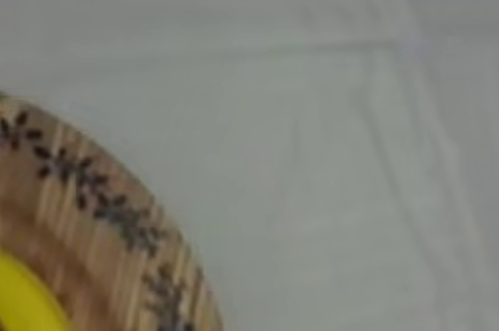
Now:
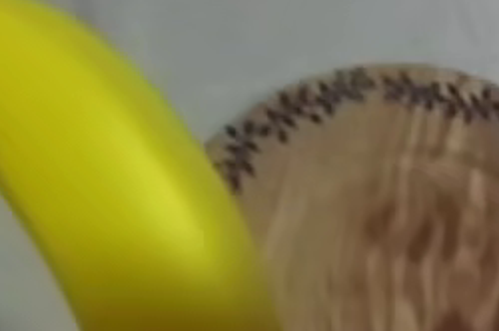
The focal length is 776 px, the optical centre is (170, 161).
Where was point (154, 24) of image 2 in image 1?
out of view
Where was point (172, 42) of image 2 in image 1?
out of view
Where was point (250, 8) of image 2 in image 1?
out of view
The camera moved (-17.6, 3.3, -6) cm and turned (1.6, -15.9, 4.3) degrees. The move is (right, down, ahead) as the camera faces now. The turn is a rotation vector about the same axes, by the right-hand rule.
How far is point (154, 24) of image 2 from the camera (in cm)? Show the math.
Same point in image 1: out of view, so can't triangulate
Depth by eye: about 50.6 cm
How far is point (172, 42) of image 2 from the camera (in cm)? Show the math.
Same point in image 1: out of view, so can't triangulate
Depth by eye: about 50.2 cm
